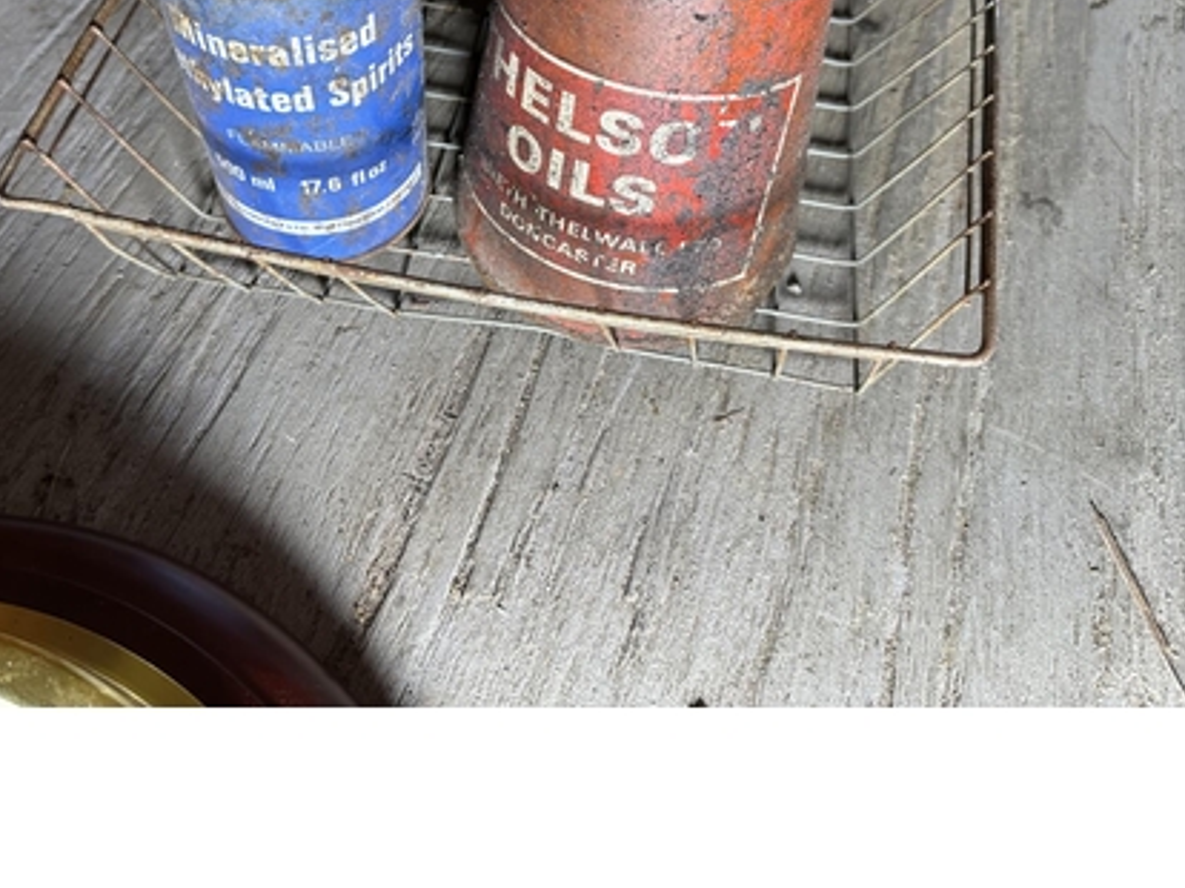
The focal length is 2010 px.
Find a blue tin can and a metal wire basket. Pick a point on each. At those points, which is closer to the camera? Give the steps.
Blue tin can: at (293, 18), depth ~ 51.2 cm
Metal wire basket: at (854, 190), depth ~ 64.2 cm
Comparison: 51.2 < 64.2
Closer to the camera: blue tin can
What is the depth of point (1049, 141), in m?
0.659
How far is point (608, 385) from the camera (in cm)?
59.3
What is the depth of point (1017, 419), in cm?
58.7
